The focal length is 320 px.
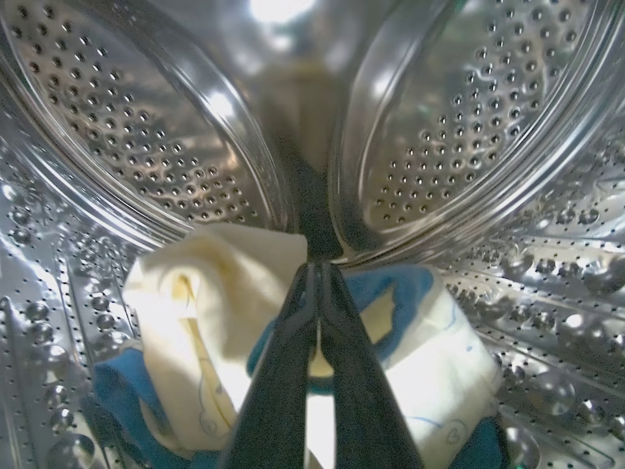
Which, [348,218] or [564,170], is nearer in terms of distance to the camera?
[564,170]

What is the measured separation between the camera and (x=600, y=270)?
0.172 m

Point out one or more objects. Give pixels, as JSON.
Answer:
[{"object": "pale-yellow garment", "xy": [211, 293]}, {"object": "steel drum", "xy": [126, 131]}]

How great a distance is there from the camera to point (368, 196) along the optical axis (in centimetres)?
26.3

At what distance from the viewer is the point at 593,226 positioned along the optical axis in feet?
0.595

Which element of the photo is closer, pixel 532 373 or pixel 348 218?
pixel 532 373

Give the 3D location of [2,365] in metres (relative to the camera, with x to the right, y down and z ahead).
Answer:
(-0.168, 0.071, 0.169)

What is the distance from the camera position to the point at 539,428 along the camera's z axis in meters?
0.158

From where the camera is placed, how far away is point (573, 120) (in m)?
0.199

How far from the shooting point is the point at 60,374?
185 millimetres

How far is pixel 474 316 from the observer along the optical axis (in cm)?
21.4

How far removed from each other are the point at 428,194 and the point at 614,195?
11.5 centimetres

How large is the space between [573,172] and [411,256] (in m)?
0.123

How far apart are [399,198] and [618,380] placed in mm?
170

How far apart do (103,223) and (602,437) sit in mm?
349

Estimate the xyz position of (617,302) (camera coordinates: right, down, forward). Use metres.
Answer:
(0.162, 0.036, 0.160)

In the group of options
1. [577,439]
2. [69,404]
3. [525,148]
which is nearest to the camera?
[577,439]

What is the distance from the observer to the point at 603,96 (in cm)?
18.4
